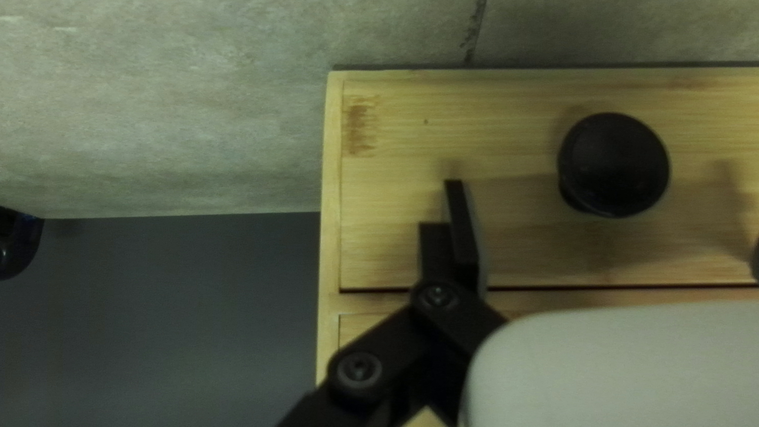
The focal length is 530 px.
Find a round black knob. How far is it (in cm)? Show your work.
Position in the image: (613, 158)
Edges: (557, 165), (669, 165)
Apparent size = 669 − 557 = 112 px
Real size ≈ 3.2 cm
Distance = focal length × real size / apparent size = 530 × 3.2 / 112 = 15.1 cm
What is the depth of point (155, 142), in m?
0.257
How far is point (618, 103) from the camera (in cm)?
17.4
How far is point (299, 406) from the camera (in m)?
0.092
